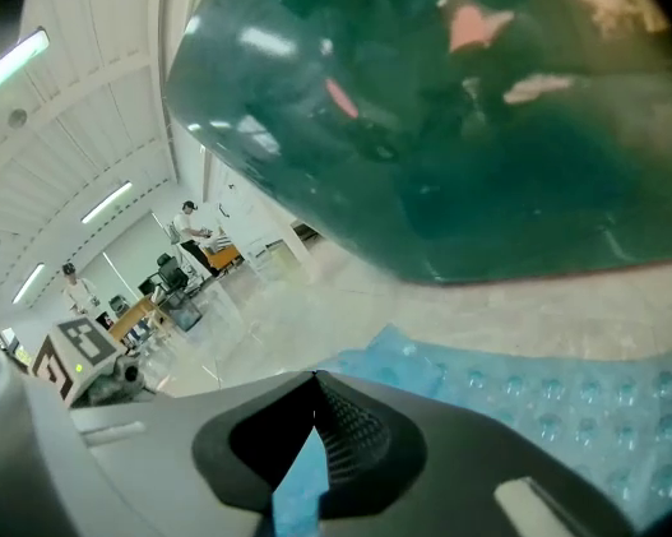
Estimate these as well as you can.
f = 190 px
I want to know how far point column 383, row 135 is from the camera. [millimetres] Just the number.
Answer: 179
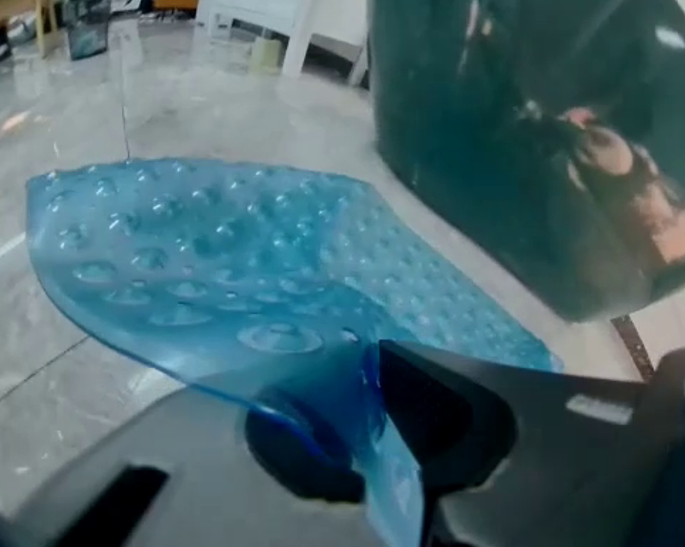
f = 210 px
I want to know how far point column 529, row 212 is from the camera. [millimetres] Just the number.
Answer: 279
